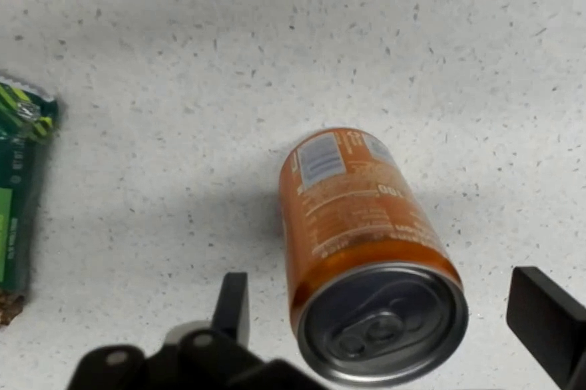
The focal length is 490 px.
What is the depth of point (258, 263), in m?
0.26
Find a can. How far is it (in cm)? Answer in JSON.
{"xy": [373, 281], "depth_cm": 14.9}
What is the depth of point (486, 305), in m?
0.28
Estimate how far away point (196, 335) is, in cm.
11.6
